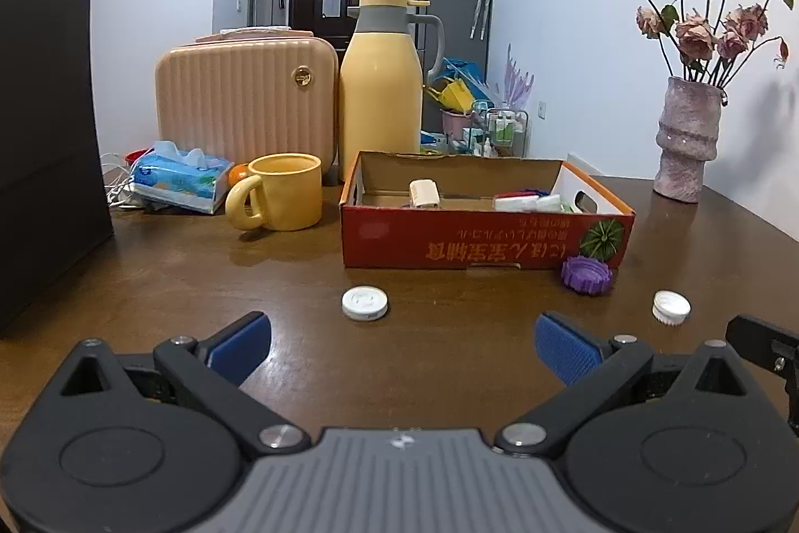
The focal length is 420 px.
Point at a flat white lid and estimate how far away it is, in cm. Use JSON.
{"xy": [365, 304], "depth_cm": 35.9}
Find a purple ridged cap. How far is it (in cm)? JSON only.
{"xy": [587, 274], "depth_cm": 39.8}
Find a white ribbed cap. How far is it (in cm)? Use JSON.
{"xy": [671, 307], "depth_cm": 34.4}
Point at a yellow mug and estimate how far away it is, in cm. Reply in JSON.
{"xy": [281, 199], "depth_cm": 49.0}
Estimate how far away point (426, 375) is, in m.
0.293
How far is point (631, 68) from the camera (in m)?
1.194
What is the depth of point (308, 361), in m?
0.299
